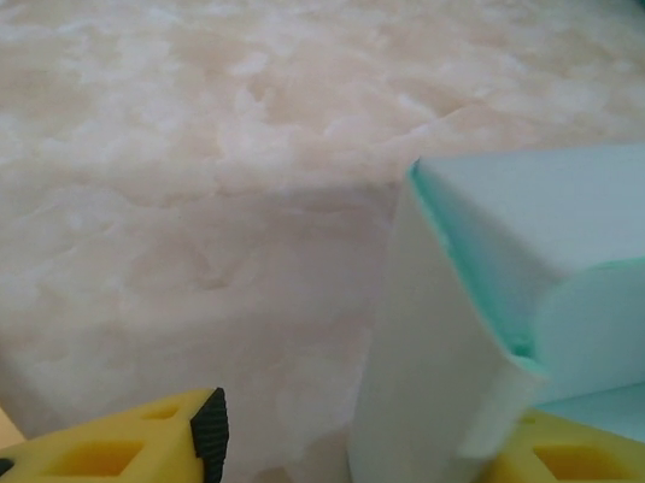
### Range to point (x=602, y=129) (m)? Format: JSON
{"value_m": 0.257}

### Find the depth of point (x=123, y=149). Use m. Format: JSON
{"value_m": 0.208}

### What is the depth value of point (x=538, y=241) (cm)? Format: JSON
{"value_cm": 5.9}

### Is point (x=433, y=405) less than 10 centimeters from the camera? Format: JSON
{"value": true}

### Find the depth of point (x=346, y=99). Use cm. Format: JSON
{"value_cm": 24.5}

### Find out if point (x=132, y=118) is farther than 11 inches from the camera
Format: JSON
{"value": false}

